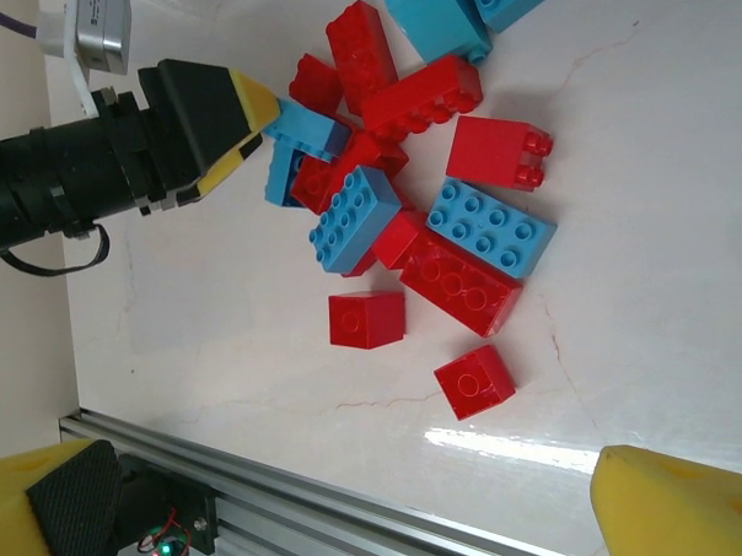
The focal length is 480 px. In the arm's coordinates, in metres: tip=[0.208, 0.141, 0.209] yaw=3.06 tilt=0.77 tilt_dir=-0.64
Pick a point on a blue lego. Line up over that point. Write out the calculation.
Blue lego: at (308, 131)
Where the gripper would land: (597, 331)
Offset right in the image ≈ -0.156 m
Offset up in the image ≈ 0.113 m
Image right, in the arm's axes = (cos(yaw), sin(yaw)) = (cos(3.06), sin(3.06)) = (-0.997, 0.082)
Image up, in the arm's axes = (-sin(yaw), cos(yaw)) = (-0.082, -0.997)
Move = offset right × image right + offset up × image up = -0.156 × (-0.997, 0.082) + 0.113 × (-0.082, -0.997) = (0.146, -0.125) m
Goal = tip + move = (0.208, 0.141) + (0.146, -0.125) = (0.354, 0.016) m
Length of the move = √(0.146² + (-0.125)²) = 0.192 m
Lined up before moving (within 0.02 m)? 0.192 ≥ 0.02, so no
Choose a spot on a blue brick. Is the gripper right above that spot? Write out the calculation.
Blue brick: at (489, 228)
Where the gripper would land: (597, 331)
Offset right in the image ≈ -0.051 m
Offset up in the image ≈ 0.052 m
Image right, in the arm's axes = (cos(yaw), sin(yaw)) = (cos(3.06), sin(3.06)) = (-0.997, 0.082)
Image up, in the arm's axes = (-sin(yaw), cos(yaw)) = (-0.082, -0.997)
Move = offset right × image right + offset up × image up = -0.051 × (-0.997, 0.082) + 0.052 × (-0.082, -0.997) = (0.047, -0.056) m
Goal = tip + move = (0.208, 0.141) + (0.047, -0.056) = (0.255, 0.085) m
Length of the move = √(0.047² + (-0.056)²) = 0.073 m
Lined up (within 0.02 m)? 0.073 ≥ 0.02, so no
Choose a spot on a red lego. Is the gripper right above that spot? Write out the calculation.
Red lego: at (498, 152)
Where the gripper would land: (597, 331)
Offset right in the image ≈ -0.042 m
Offset up in the image ≈ 0.090 m
Image right, in the arm's axes = (cos(yaw), sin(yaw)) = (cos(3.06), sin(3.06)) = (-0.997, 0.082)
Image up, in the arm's axes = (-sin(yaw), cos(yaw)) = (-0.082, -0.997)
Move = offset right × image right + offset up × image up = -0.042 × (-0.997, 0.082) + 0.090 × (-0.082, -0.997) = (0.034, -0.093) m
Goal = tip + move = (0.208, 0.141) + (0.034, -0.093) = (0.242, 0.048) m
Length of the move = √(0.034² + (-0.093)²) = 0.099 m
Lined up (within 0.02 m)? 0.099 ≥ 0.02, so no
